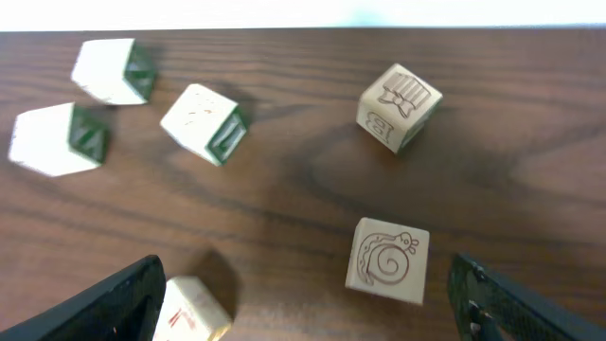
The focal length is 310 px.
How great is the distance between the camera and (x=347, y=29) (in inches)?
8.51

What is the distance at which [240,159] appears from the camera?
18.7 cm

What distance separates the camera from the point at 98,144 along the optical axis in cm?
19.2

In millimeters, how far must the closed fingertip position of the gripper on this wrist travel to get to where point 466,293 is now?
48

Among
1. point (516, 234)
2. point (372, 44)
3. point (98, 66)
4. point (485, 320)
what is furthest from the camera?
point (372, 44)

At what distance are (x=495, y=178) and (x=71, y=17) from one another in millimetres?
311

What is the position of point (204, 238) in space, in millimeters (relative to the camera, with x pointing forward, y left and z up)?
(172, 53, -39)

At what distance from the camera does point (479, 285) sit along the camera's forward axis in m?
0.079

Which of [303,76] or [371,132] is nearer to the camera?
[371,132]

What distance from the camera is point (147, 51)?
223mm

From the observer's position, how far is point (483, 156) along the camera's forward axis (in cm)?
17.6

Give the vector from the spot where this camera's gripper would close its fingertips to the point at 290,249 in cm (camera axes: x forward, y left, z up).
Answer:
(7.1, 0.5, -0.8)

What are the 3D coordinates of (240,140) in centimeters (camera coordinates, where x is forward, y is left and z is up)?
(19.1, 3.7, 1.8)

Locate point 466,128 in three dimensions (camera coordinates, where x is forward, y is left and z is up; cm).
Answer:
(18.3, -9.9, 2.4)

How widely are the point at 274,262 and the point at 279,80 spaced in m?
0.116

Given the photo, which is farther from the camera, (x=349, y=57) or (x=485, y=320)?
(x=349, y=57)

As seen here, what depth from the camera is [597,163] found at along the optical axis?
0.557 feet

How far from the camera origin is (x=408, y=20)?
0.216m

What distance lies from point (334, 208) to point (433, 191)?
5.6 centimetres

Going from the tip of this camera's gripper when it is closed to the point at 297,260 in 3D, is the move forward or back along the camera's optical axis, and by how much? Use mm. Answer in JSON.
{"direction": "forward", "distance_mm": 69}

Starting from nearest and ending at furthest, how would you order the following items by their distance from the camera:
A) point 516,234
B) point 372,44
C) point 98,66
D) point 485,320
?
point 485,320
point 516,234
point 98,66
point 372,44

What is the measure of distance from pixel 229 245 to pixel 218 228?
12mm

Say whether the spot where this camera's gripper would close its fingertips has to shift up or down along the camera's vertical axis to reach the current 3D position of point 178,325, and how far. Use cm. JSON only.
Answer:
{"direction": "down", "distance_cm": 3.2}

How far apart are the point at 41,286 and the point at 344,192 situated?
0.581 ft

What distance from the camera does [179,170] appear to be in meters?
0.188

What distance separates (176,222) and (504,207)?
7.17 inches

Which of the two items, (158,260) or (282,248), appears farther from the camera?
(282,248)
